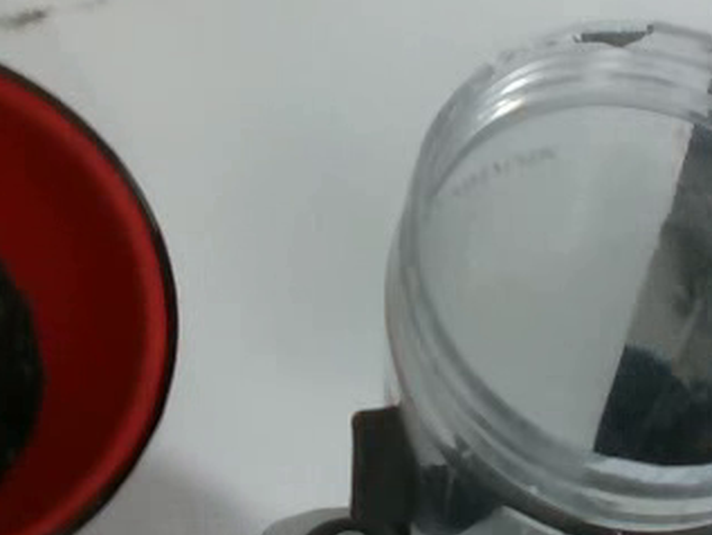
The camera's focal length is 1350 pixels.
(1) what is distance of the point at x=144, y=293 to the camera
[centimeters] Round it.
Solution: 37 centimeters.
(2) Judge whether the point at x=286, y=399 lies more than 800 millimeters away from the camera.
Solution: No.
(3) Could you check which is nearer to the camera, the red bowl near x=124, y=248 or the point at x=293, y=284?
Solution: The red bowl near x=124, y=248, I think.
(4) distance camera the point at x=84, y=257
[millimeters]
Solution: Roughly 389 millimeters.
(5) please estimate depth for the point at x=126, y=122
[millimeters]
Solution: 452 millimeters or so.
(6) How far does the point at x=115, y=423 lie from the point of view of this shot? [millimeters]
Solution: I'd say 357 millimeters.
